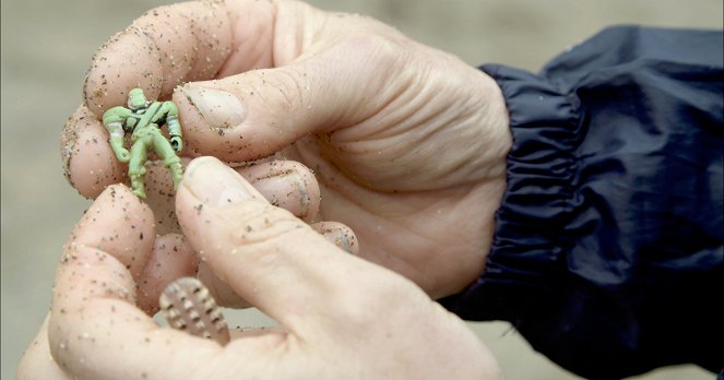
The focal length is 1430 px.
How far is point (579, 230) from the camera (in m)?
0.433
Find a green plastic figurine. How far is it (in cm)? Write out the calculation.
Location: (145, 137)
Endpoints: (130, 91), (175, 188)
Span in the image = √((175 - 130)² + (188 - 91)²) = 107 px
Actual span ≈ 2.8 cm
Depth = focal length · actual span / span in the image = 1430 · 2.8 / 107 = 37.4 cm
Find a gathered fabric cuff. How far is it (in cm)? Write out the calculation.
Location: (527, 200)
Endpoints: (508, 320), (547, 82)
Span in the image = √((547 - 508)² + (320 - 82)²) = 241 px
Actual span ≈ 7.4 cm
Depth = focal length · actual span / span in the image = 1430 · 7.4 / 241 = 43.9 cm
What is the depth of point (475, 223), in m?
0.447
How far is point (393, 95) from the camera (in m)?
0.417
